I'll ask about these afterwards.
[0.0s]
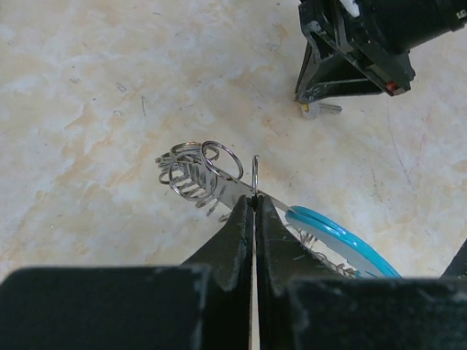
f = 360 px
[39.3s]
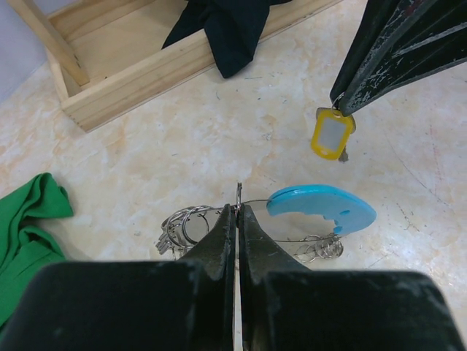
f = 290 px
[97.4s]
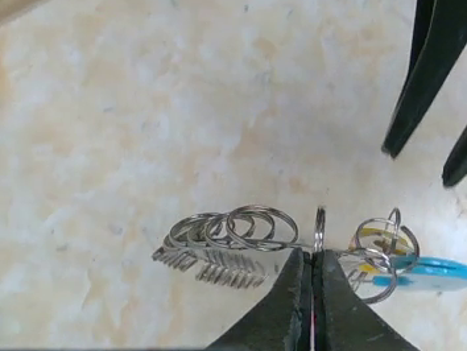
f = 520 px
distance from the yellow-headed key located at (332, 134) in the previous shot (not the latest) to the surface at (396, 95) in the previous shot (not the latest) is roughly nine inches
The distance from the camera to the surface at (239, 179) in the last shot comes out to fifteen inches.
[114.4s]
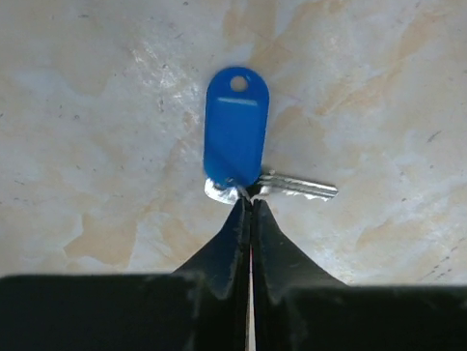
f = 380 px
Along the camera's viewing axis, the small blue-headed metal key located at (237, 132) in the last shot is five inches out.
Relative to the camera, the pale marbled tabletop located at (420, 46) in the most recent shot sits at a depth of five inches.
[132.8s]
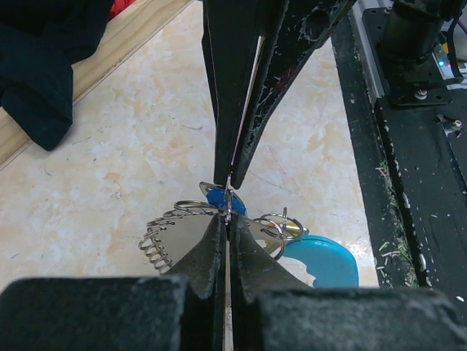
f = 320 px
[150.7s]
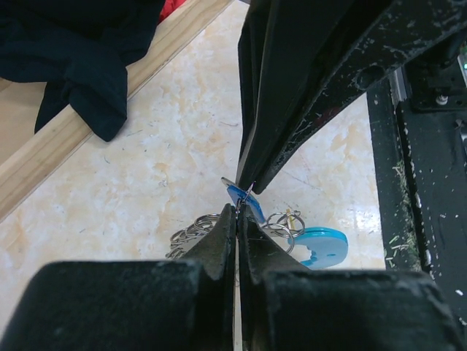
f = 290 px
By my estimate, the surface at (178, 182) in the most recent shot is fifteen inches from the camera.
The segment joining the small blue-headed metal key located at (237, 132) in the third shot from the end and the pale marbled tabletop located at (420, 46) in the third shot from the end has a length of three inches.
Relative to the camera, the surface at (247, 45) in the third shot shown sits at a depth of sixteen inches.
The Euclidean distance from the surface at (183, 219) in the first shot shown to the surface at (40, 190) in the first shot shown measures four inches.
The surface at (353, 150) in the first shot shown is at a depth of thirteen inches.
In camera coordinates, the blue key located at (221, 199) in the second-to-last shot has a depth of six inches.
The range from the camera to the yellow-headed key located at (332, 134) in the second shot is seven inches.
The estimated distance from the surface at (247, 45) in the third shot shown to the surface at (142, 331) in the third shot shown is nine inches.
